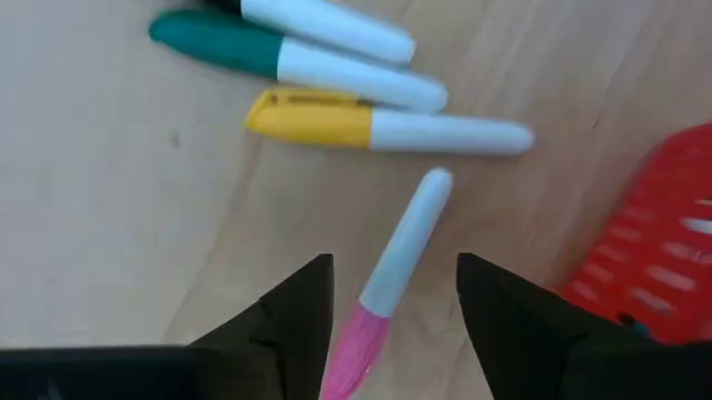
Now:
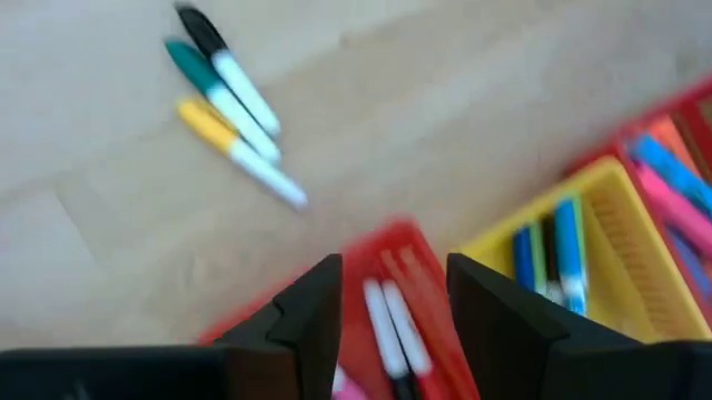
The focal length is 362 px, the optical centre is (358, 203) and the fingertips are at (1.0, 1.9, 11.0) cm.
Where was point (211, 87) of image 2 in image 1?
[274, 58]
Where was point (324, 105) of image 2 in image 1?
out of view
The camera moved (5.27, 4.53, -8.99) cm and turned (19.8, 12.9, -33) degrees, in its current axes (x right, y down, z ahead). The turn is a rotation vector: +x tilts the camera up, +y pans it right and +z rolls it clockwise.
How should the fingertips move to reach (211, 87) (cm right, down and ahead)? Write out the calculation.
Same point in image 1: (274, 58)
Lens distortion: small
Without the rotation = (274, 58) rotated by (-19.8, -12.9, 33) degrees = (256, 137)
Parallax in y = 137 − 87 = 50 px
Pixels from centre = 137 − 203 = -66 px
Depth = (focal length × move down − pixels from centre × move ahead) ÷ parallax = (362 × 4.53 − (-66) × (-8.99)) ÷ 50 = (1639.86 − 593.34) ÷ 50 = 1046.52 ÷ 50 = 20.9 cm
Right of the camera ≈ -8.7 cm
Down from the camera ≈ -6.8 cm
Offset = (right, down, depth) − fingertips = (-8.7, -6.8, 20.9) − (1.0, 1.9, 11.0) = (-9.7, -8.7, 9.9) cm
If I closed now, would that point be between the fingertips? no
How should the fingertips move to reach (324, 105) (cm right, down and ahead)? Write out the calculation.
Same point in image 1: out of view, so can't triangulate
Depth by eye ≈ 23.2 cm
Right of the camera = (x − centre x) × depth ÷ focal length = (324 − 358) × 23.2 ÷ 362 = -2.2 cm
Down from the camera = (y − centre y) × depth ÷ focal length = (105 − 203) × 23.2 ÷ 362 = -6.3 cm
Offset = (right, down, depth) − fingertips = (-2.2, -6.3, 23.2) − (1.0, 1.9, 11.0) = (-3.2, -8.2, 12.2) cm
If I closed now, would that point be between the fingertips? no
